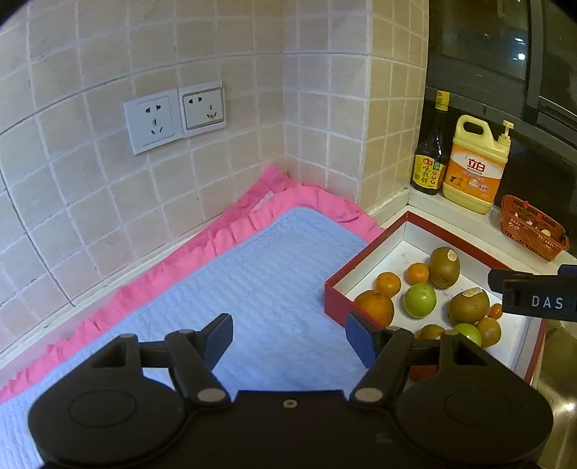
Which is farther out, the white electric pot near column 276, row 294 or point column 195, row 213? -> I don't see any white electric pot in this image.
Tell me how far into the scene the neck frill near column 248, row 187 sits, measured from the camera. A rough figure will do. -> I can't tell, because I don't see any neck frill.
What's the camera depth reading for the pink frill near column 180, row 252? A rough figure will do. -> Around 46cm.
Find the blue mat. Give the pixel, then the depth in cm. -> column 252, row 281, 43cm
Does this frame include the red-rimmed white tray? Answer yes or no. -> Yes
